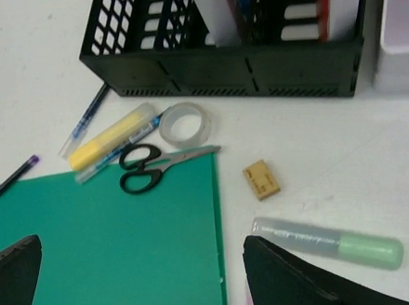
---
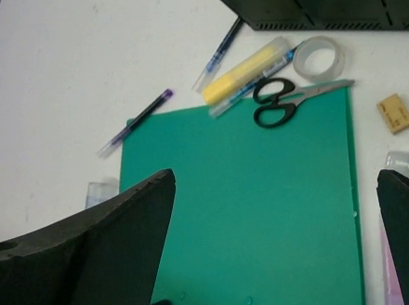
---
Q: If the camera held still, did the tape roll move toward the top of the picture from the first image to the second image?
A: yes
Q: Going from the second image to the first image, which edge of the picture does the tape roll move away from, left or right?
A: right
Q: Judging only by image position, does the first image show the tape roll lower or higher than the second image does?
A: lower
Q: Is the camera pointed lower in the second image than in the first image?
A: yes
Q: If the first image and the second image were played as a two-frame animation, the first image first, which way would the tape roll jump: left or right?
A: right
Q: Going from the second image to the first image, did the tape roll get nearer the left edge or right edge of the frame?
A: left edge
